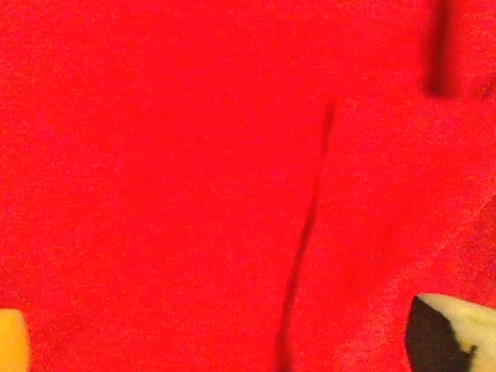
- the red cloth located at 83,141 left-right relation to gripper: left
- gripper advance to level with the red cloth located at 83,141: 9.4 cm
